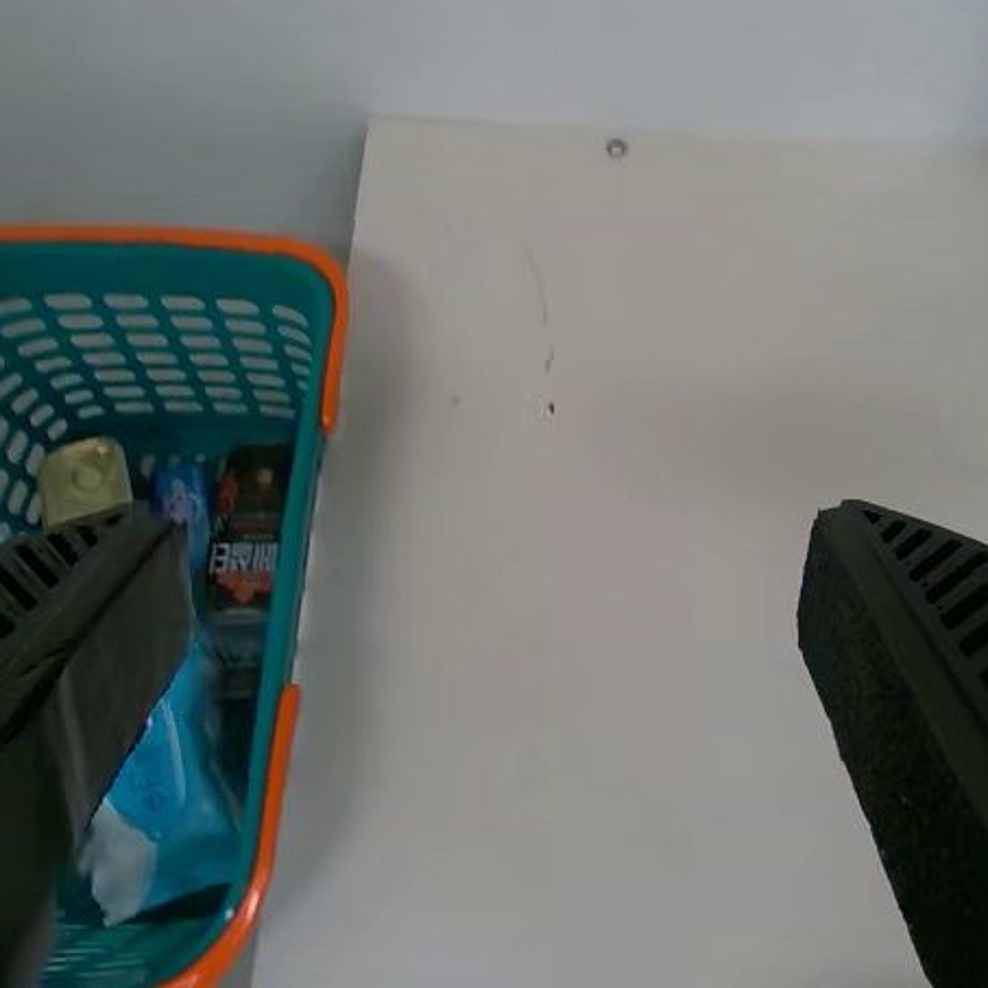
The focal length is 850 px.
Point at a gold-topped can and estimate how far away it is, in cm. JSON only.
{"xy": [86, 480], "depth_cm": 55.3}
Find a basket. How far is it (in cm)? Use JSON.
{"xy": [271, 683], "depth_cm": 35.5}
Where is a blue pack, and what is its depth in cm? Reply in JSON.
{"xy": [173, 781], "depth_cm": 46.7}
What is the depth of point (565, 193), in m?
0.561
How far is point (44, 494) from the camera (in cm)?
54.9
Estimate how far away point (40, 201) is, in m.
0.636
